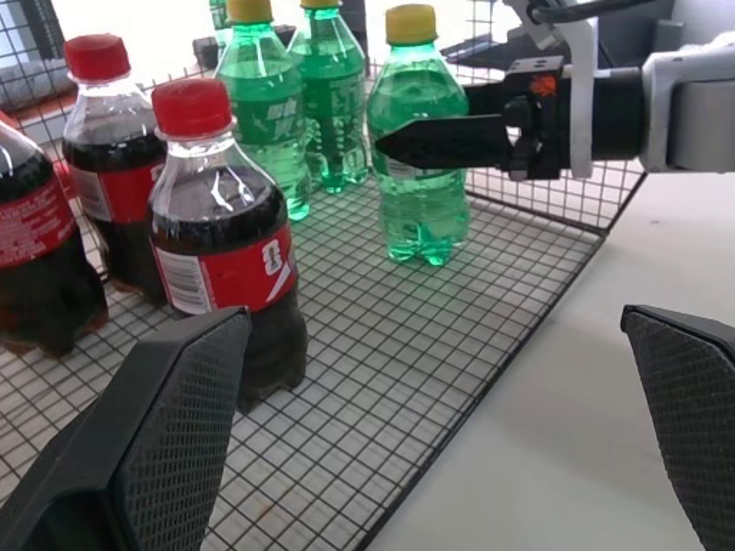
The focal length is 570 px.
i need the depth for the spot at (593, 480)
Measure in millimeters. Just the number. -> 243
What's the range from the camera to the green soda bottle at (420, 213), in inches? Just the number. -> 13.9
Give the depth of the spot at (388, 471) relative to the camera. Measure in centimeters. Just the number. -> 25.5
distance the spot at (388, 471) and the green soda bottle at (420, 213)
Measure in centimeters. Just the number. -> 16.3
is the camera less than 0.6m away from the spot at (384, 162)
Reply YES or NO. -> YES
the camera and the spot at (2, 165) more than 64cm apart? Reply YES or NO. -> NO
